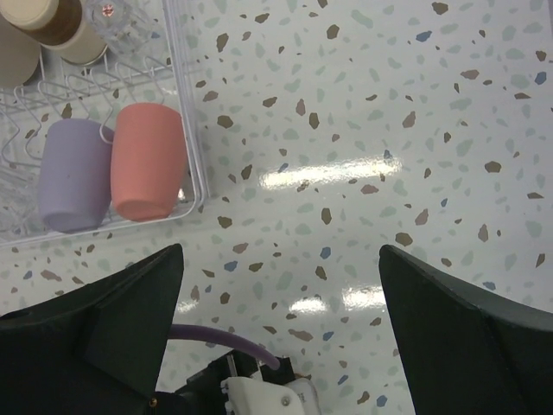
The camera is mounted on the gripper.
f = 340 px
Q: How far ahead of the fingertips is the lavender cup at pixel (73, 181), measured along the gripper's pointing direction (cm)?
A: 15.1cm
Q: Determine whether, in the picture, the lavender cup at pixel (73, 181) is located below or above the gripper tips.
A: above
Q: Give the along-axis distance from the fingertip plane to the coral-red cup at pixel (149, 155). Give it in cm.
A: 16.6cm
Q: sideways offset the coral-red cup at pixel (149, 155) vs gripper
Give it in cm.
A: 12.7cm to the left
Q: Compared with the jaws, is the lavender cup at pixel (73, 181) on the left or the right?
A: left
